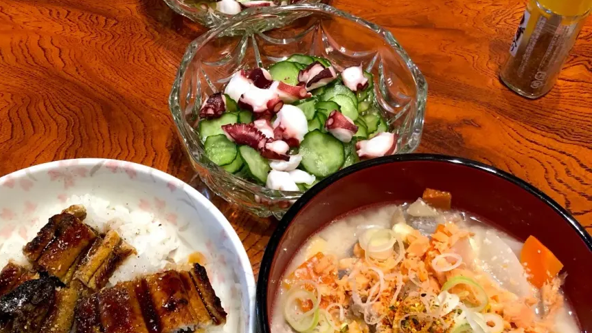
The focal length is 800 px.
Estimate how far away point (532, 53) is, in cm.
40.9
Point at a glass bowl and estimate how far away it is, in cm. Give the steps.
Position in the image: (279, 45)
Endpoints: (172, 109), (407, 54)
Apparent span = sqrt((407 - 172)^2 + (109 - 54)^2) = 241 px
True span ≈ 12.1 cm
Depth = focal length * true span / apparent span = 800 * 12.1 / 241 = 40.2 cm
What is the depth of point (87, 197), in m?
0.365
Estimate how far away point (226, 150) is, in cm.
36.3
